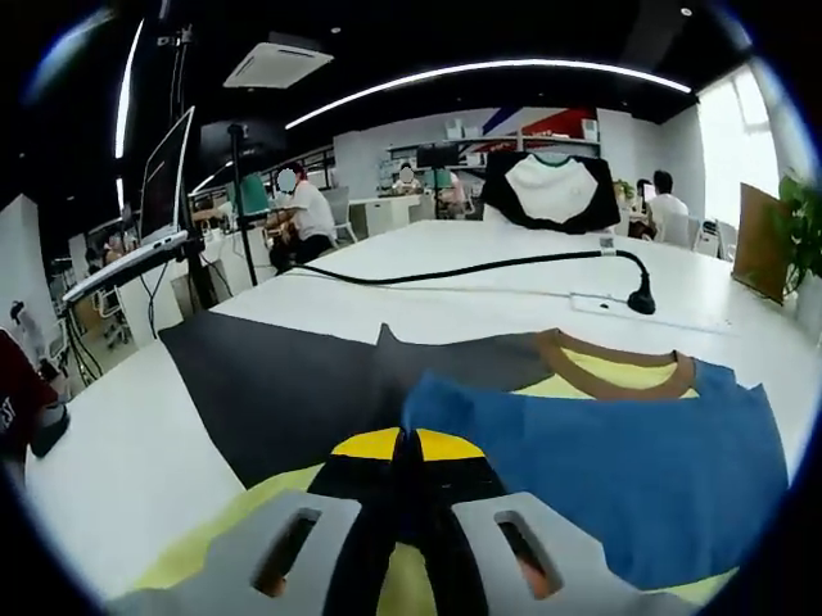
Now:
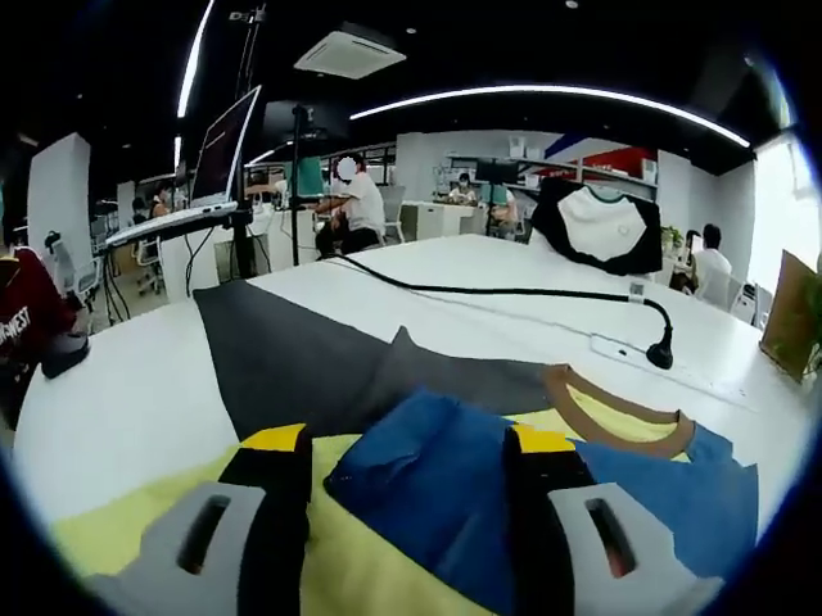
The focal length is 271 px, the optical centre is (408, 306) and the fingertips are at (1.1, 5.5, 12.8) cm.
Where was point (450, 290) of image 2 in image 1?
[417, 278]
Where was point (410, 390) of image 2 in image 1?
[408, 387]
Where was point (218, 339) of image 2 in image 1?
[195, 377]
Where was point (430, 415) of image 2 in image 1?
[439, 408]
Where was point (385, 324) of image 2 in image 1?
[365, 325]
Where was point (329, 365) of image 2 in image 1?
[317, 380]
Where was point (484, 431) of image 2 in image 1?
[501, 413]
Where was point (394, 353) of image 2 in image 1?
[382, 353]
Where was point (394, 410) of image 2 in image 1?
[404, 410]
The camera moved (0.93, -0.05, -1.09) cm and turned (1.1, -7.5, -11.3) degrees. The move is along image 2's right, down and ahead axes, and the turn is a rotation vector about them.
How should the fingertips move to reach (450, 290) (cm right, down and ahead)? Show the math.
Same point in image 1: (417, 278)
Lens distortion: small
With the camera's turn undone = (417, 278) rotated by (-1.1, 7.5, 11.3) degrees = (458, 289)
Disparity in x = 458 − 450 = 8 px, too small to triangulate
Estimated depth ≈ 32.3 cm
Right of the camera = (x − centre x) × depth ÷ focal length = (450 − 408) × 32.3 ÷ 271 = 5.0 cm
Down from the camera = (y − centre y) × depth ÷ focal length = (290 − 306) × 32.3 ÷ 271 = -1.9 cm
From the fingertips = (right, down, depth) − fingertips = (5.0, -1.9, 32.3) − (1.1, 5.5, 12.8) = (3.9, -7.4, 19.5) cm
Between the fingers? no
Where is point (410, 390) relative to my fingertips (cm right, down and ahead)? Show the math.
Same point in image 1: (408, 387)
Lens distortion: small
With the camera's turn undone = (408, 387) rotated by (-1.1, 7.5, 11.3) degrees = (427, 395)
Disparity in x = 427 − 410 = 17 px
Pixels from centre = 427 − 408 = 19 px
Depth = (focal length × move right − pixels from centre × move ahead) ÷ disparity = (271 × 0.93 − 19 × (-1.09)) ÷ 17 = (252.03 − (-20.71)) ÷ 17 = 272.74 ÷ 17 = 16.0 cm
Right of the camera ≈ 0.1 cm
Down from the camera ≈ 5.2 cm
From the fingertips = (right, down, depth) − fingertips = (0.1, 5.2, 16.0) − (1.1, 5.5, 12.8) = (-1.0, -0.3, 3.2) cm
Between the fingers? no
